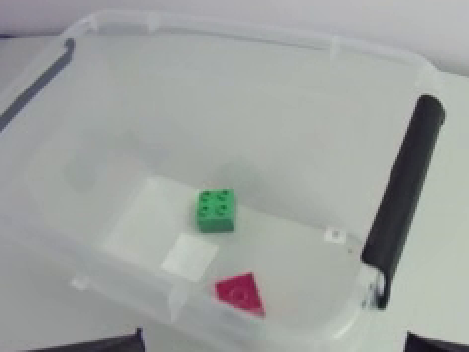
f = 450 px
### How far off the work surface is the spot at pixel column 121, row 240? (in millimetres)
0 mm

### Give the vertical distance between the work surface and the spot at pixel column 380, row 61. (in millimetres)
170 mm

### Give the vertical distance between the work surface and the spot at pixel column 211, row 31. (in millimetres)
168 mm

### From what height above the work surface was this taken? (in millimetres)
330 mm

